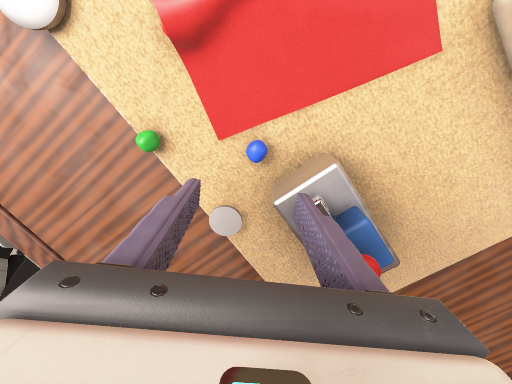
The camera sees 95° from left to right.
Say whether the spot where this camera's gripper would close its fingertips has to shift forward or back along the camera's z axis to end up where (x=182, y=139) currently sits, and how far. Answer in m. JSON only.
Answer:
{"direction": "forward", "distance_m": 0.037}

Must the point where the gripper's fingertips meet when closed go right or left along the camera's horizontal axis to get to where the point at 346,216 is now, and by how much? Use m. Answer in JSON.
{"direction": "right", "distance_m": 0.083}

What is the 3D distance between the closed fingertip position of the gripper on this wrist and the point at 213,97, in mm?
106

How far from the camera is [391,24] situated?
0.204 m

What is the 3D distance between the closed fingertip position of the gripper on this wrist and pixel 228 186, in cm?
6.0

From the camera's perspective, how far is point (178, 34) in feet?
0.643

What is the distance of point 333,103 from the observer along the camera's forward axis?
22.8cm

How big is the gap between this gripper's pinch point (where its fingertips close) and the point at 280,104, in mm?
98

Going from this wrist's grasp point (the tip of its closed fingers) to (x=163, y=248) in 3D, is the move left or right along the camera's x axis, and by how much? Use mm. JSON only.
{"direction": "left", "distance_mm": 37}

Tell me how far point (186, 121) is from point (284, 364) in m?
0.230

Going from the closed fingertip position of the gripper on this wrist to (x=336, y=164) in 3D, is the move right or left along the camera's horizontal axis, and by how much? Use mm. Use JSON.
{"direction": "right", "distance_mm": 75}

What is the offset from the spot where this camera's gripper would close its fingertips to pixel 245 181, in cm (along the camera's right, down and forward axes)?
(-0.5, -1.7, 5.1)

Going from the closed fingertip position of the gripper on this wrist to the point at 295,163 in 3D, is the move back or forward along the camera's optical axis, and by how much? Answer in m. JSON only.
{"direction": "forward", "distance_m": 0.042}

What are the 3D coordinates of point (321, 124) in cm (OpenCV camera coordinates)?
(6.6, -6.8, 23.5)

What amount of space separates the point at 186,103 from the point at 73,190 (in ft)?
0.597

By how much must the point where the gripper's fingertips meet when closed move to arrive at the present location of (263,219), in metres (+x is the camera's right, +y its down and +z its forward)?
(0.016, 0.026, 0.066)

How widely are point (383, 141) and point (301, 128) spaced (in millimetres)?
85

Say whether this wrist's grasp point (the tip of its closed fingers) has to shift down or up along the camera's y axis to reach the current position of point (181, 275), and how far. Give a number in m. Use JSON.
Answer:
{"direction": "down", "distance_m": 0.020}

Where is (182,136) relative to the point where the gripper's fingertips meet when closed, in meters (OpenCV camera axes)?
(-0.069, -0.063, 0.036)

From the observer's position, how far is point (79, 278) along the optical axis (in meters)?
0.067
